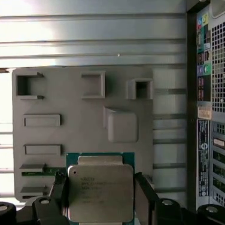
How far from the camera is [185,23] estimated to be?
0.378 metres

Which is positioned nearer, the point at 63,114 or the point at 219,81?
the point at 219,81

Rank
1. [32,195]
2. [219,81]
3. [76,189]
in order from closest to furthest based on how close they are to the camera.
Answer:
1. [76,189]
2. [219,81]
3. [32,195]

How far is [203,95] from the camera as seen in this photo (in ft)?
1.159

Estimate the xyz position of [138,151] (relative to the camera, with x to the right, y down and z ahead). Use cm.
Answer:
(4.0, 6.1, 37.9)

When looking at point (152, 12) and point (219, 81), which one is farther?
point (152, 12)

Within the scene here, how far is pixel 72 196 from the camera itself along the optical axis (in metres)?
0.151

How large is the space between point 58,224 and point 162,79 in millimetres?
324

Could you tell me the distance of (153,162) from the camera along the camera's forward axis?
1.278ft

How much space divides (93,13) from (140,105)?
0.527 ft

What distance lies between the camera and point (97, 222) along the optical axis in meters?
0.155

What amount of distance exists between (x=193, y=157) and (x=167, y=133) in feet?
0.171

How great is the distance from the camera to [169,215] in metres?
0.102

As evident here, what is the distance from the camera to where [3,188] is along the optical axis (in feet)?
1.201

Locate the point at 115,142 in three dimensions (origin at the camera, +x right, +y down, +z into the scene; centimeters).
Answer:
(0.3, 2.9, 23.4)

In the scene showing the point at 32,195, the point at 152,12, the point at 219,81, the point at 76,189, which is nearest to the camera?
the point at 76,189

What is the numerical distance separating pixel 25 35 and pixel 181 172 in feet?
1.077

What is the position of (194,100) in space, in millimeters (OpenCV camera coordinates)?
(123, -19, 373)

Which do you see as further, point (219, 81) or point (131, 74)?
point (131, 74)

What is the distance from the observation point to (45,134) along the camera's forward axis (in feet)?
1.179

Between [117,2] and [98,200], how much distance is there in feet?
1.020

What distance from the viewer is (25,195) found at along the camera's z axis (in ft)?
1.130

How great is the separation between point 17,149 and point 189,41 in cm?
30.9
